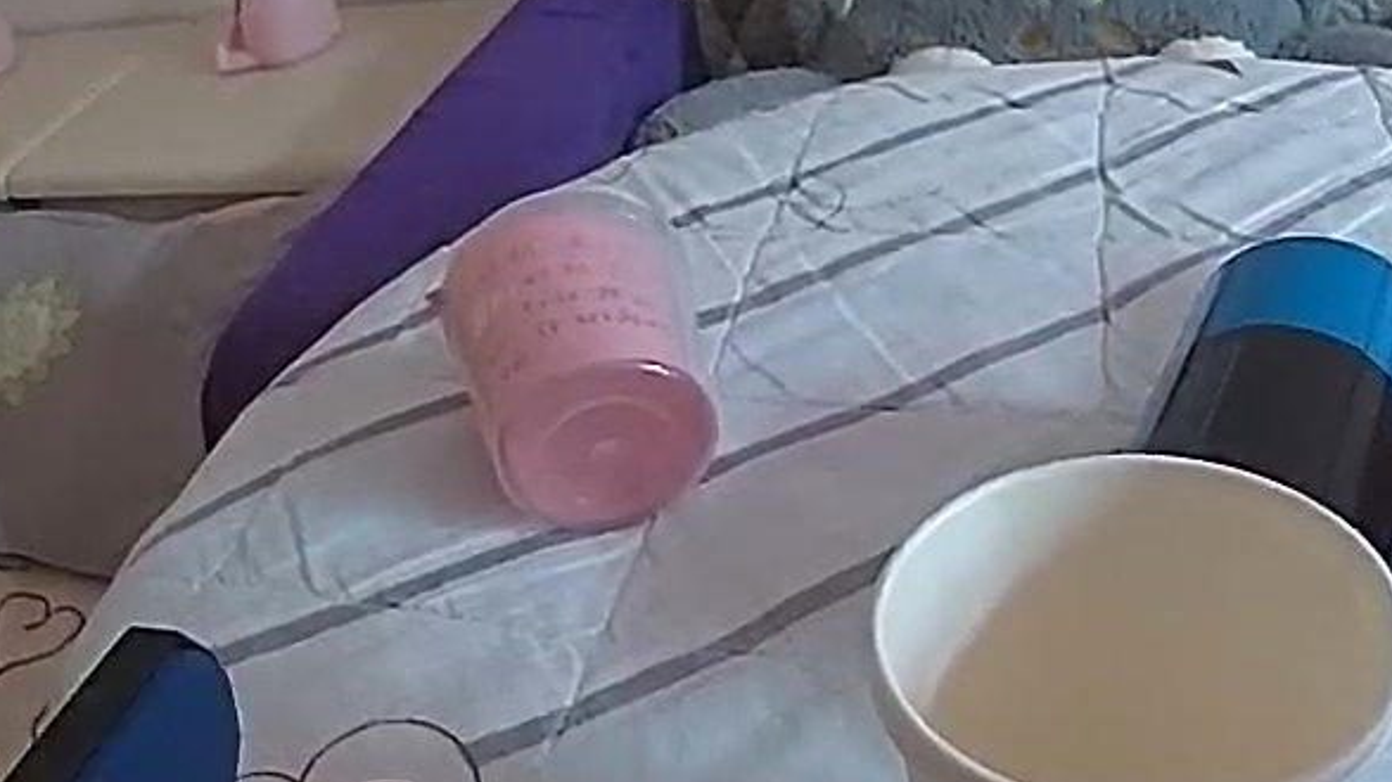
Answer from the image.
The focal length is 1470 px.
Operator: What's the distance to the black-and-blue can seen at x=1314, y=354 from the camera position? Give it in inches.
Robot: 11.6 in
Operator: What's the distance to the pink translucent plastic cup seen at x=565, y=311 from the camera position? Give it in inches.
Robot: 13.7 in
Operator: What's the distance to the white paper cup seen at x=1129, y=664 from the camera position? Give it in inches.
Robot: 8.6 in
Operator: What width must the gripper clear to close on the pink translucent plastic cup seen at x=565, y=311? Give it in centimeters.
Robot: 5.6 cm
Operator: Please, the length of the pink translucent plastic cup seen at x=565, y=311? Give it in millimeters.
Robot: 87 mm
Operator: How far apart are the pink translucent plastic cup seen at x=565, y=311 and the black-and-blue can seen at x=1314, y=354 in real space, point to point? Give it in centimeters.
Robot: 17.4 cm
